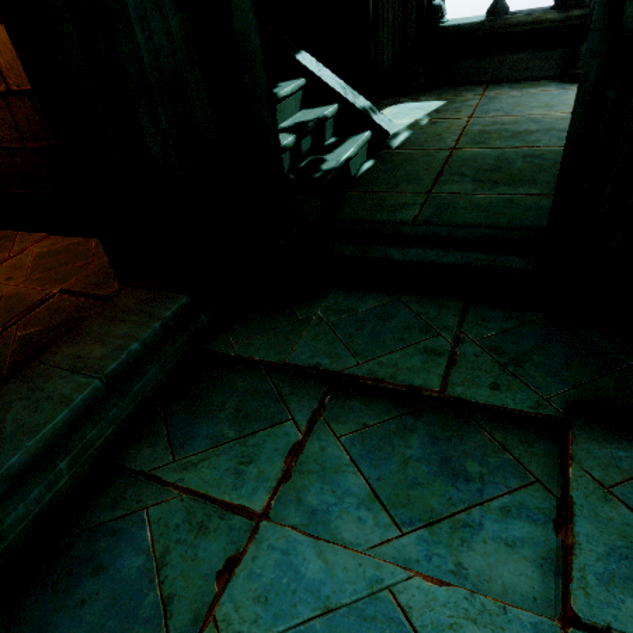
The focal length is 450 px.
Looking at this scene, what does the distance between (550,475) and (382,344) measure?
0.96 m

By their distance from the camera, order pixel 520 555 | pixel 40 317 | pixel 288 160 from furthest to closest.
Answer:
pixel 288 160
pixel 40 317
pixel 520 555

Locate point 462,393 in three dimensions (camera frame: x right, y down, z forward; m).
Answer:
(0.65, 0.35, 2.03)

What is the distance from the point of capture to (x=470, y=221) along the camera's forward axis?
124 inches

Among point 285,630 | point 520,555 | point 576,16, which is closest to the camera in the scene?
point 285,630

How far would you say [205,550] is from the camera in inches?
61.4

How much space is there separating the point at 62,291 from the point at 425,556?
287 cm

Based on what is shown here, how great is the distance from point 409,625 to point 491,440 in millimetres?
822

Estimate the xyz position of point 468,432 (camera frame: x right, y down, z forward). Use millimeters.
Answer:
(632, 495, 1886)

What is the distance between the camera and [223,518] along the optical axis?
1661 mm

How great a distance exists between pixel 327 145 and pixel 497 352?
9.18ft

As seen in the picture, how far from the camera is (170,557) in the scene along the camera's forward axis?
61.0 inches

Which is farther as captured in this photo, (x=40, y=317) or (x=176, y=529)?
(x=40, y=317)

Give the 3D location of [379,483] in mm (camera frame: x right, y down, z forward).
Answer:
(244, 658, 1725)

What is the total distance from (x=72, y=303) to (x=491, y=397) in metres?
2.65

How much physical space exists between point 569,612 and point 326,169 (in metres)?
3.25

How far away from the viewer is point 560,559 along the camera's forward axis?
4.63ft

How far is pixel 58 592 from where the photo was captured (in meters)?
1.48

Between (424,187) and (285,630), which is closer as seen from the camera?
(285,630)

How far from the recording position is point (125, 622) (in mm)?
1380

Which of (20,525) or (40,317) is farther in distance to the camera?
(40,317)

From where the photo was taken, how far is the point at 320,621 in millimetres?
1313

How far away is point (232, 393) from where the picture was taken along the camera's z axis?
86.3 inches
